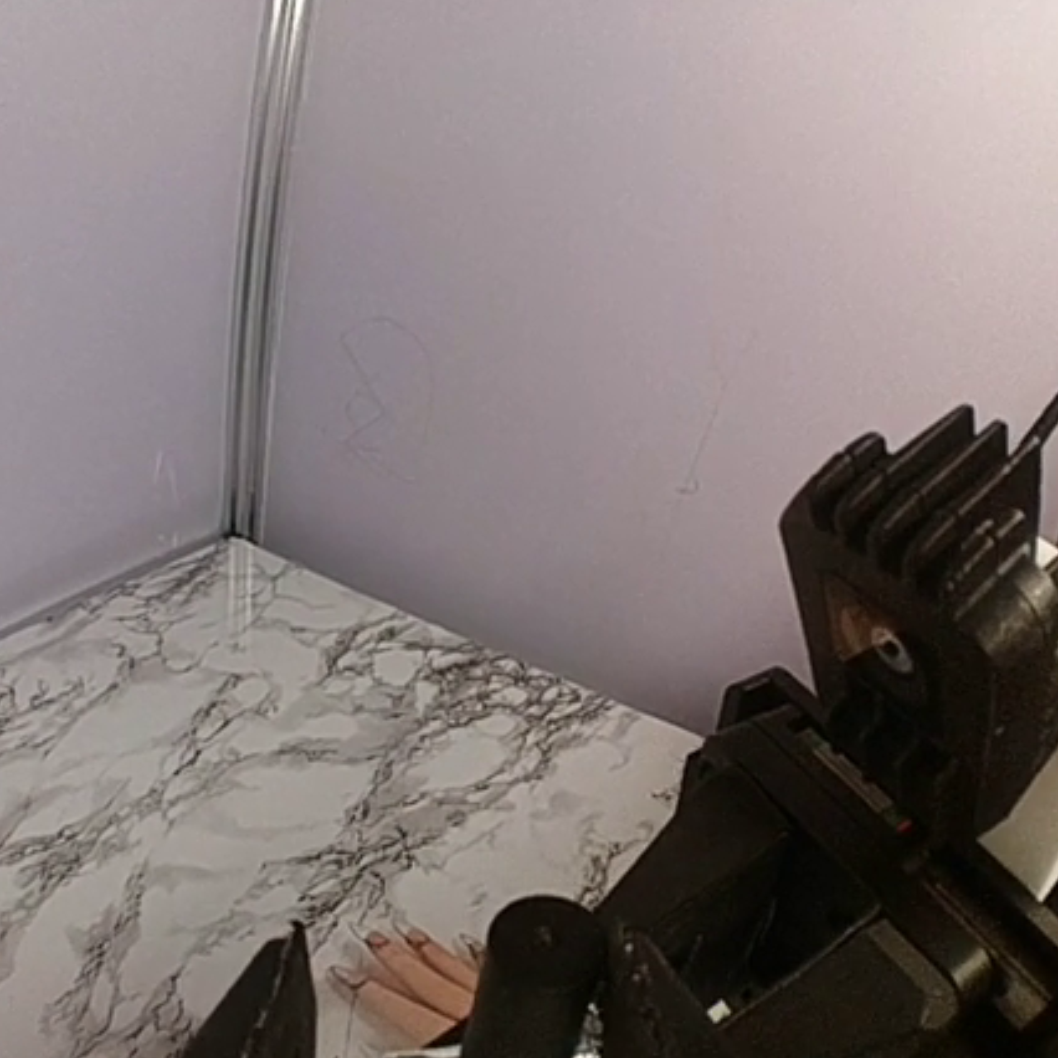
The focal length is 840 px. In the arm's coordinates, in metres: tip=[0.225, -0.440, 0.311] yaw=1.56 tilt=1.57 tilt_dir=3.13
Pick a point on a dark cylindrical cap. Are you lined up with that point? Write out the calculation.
Dark cylindrical cap: pixel (542, 972)
Where the gripper would land if lowered vertically: (458, 977)
Offset right in the picture ≈ 0.009 m
Offset up in the picture ≈ -0.002 m
Picture right, in the arm's axes = (cos(yaw), sin(yaw)) = (cos(1.56), sin(1.56)) = (0.011, 1.000)
Picture up, in the arm's axes = (-sin(yaw), cos(yaw)) = (-1.000, 0.011)
Move = offset right · picture right + offset up · picture up = 0.009 · (0.011, 1.000) + (-0.002) · (-1.000, 0.011) = (0.002, 0.009) m
New position = tip + move = (0.225, -0.440) + (0.002, 0.009) = (0.227, -0.431) m
Length of the move = √(0.002² + 0.009²) = 0.009 m
Lined up (within 0.02 m)? 0.009 < 0.02, so yes
